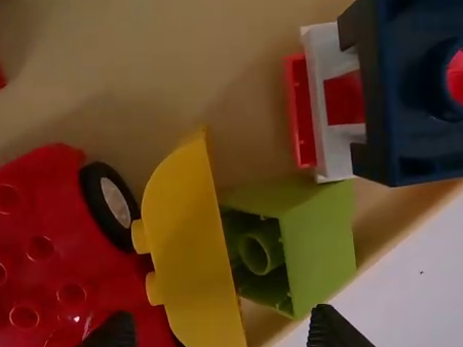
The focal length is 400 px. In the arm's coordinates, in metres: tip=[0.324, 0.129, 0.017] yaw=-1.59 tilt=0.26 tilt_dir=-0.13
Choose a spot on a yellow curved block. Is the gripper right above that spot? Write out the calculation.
Yellow curved block: pixel (194, 263)
Where the gripper would land: (222, 302)
Error right in the picture ≈ -0.007 m
Error up in the picture ≈ 0.012 m
Picture right, in the arm's axes = (cos(yaw), sin(yaw)) = (cos(-1.59), sin(-1.59)) = (-0.019, -1.000)
Picture up, in the arm's axes = (-sin(yaw), cos(yaw)) = (1.000, -0.019)
Move = error right * picture right + error up * picture up = -0.007 * (-0.019, -1.000) + 0.012 * (1.000, -0.019) = (0.012, 0.007) m
New position = tip + move = (0.324, 0.129) + (0.012, 0.007) = (0.336, 0.136) m
Length of the move = sqrt(0.012^2 + 0.007^2) = 0.014 m
Lined up (within 0.02 m)? 0.014 < 0.02, so yes
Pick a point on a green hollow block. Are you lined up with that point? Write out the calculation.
Green hollow block: pixel (321, 243)
Where the gripper would land: (222, 302)
Error right in the picture ≈ 0.028 m
Error up in the picture ≈ 0.015 m
Picture right, in the arm's axes = (cos(yaw), sin(yaw)) = (cos(-1.59), sin(-1.59)) = (-0.019, -1.000)
Picture up, in the arm's axes = (-sin(yaw), cos(yaw)) = (1.000, -0.019)
Move = error right * picture right + error up * picture up = 0.028 * (-0.019, -1.000) + 0.015 * (1.000, -0.019) = (0.014, -0.028) m
New position = tip + move = (0.324, 0.129) + (0.014, -0.028) = (0.338, 0.101) m
Length of the move = sqrt(0.014^2 + (-0.028)^2) = 0.031 m
Lined up (within 0.02 m)? 0.031 >= 0.02, so no
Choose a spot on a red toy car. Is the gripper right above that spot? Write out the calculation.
Red toy car: pixel (40, 254)
Where the gripper would land: (222, 302)
Error right in the picture ≈ -0.050 m
Error up in the picture ≈ 0.013 m
Picture right, in the arm's axes = (cos(yaw), sin(yaw)) = (cos(-1.59), sin(-1.59)) = (-0.019, -1.000)
Picture up, in the arm's axes = (-sin(yaw), cos(yaw)) = (1.000, -0.019)
Move = error right * picture right + error up * picture up = -0.050 * (-0.019, -1.000) + 0.013 * (1.000, -0.019) = (0.014, 0.050) m
New position = tip + move = (0.324, 0.129) + (0.014, 0.050) = (0.338, 0.179) m
Length of the move = sqrt(0.014^2 + 0.050^2) = 0.052 m
Lined up (within 0.02 m)? 0.052 >= 0.02, so no
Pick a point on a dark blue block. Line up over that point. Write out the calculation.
Dark blue block: pixel (383, 88)
Where the gripper would land: (222, 302)
Error right in the picture ≈ 0.026 m
Error up in the picture ≈ 0.056 m
Picture right, in the arm's axes = (cos(yaw), sin(yaw)) = (cos(-1.59), sin(-1.59)) = (-0.019, -1.000)
Picture up, in the arm's axes = (-sin(yaw), cos(yaw)) = (1.000, -0.019)
Move = error right * picture right + error up * picture up = 0.026 * (-0.019, -1.000) + 0.056 * (1.000, -0.019) = (0.056, -0.027) m
New position = tip + move = (0.324, 0.129) + (0.056, -0.027) = (0.380, 0.102) m
Length of the move = sqrt(0.056^2 + (-0.027)^2) = 0.062 m
Lined up before the move (within 0.02 m)? 0.062 >= 0.02, so no
